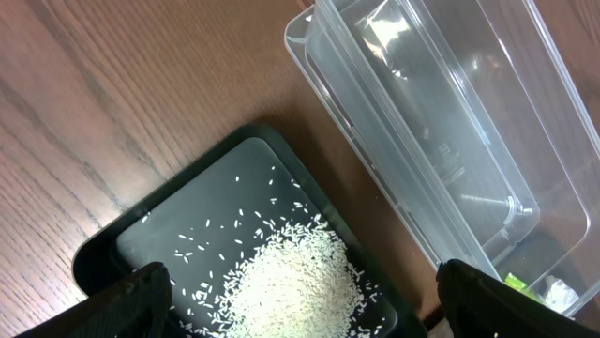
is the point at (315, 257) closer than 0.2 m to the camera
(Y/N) N
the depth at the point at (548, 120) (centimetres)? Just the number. 35.1
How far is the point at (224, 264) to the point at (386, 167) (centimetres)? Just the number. 17.9
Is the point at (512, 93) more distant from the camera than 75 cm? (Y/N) N
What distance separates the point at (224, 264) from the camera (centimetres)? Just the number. 27.8
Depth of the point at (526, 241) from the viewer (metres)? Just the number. 0.347
